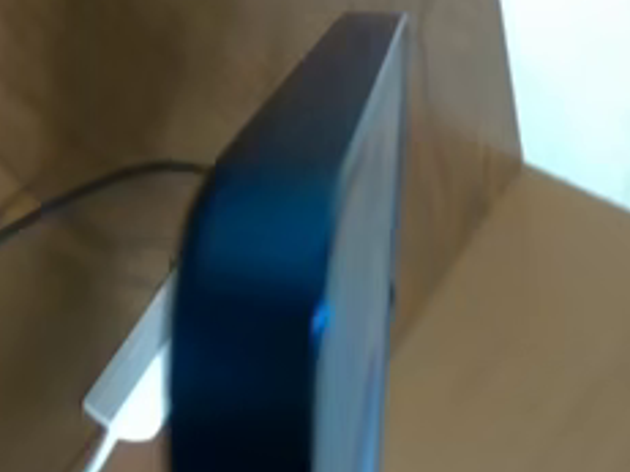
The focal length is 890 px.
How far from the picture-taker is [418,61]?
63.7 cm

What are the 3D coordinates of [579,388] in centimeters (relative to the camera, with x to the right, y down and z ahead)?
(24.9, 14.5, 83.0)

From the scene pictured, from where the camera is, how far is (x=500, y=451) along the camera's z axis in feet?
2.72

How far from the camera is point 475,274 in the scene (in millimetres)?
906

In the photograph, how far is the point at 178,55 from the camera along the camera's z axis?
42.5 centimetres

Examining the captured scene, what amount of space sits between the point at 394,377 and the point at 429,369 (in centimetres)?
3.6

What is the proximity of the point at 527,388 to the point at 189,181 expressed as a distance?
0.49 metres

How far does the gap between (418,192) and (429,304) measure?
0.628ft

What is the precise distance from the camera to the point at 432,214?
0.80 m

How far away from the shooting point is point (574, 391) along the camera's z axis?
0.83 metres

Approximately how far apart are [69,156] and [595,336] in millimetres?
600

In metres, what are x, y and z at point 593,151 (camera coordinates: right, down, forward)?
(0.257, -0.077, 0.826)

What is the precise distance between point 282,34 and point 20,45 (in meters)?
0.17

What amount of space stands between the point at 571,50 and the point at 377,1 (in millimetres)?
220

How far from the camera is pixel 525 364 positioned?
0.85 metres

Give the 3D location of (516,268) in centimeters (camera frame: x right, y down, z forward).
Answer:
(20.3, 3.4, 89.5)

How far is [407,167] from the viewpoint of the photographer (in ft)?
2.33

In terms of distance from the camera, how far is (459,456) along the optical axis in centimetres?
83.8
